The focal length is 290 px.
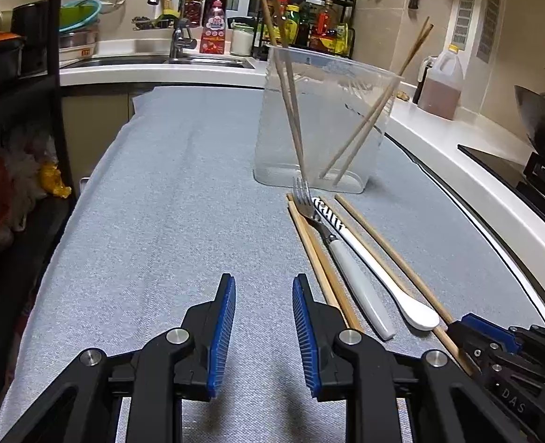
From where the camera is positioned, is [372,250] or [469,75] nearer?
[372,250]

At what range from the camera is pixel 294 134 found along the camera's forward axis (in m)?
0.304

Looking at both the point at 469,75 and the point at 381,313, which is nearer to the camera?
the point at 381,313

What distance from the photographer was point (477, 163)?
42.3 centimetres

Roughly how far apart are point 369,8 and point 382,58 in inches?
10.56

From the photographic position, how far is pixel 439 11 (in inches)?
27.33

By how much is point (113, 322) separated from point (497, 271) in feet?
1.261

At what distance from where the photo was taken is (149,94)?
59.5 cm

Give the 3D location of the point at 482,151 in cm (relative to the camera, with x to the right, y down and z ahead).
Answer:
(48.4, -15.5, 51.8)

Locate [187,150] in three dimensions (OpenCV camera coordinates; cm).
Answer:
(-11.4, -9.5, 36.9)

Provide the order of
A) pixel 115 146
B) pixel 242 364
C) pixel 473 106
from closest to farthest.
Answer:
1. pixel 242 364
2. pixel 115 146
3. pixel 473 106

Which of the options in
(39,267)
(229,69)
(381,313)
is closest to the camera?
(381,313)

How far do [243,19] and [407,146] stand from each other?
103.2 centimetres

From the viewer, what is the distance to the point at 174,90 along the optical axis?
2.054 ft

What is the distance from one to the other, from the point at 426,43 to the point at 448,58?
14.9 centimetres

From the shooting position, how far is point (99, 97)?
633 mm

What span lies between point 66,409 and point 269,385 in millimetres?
123

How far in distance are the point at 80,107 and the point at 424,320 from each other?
34.82 inches

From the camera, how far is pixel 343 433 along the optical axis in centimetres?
12.7

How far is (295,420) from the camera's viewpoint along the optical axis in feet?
0.435

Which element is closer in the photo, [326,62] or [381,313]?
[381,313]

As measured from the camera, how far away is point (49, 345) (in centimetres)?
12.8

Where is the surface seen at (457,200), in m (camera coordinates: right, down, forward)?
(0.285, -0.029, 0.377)
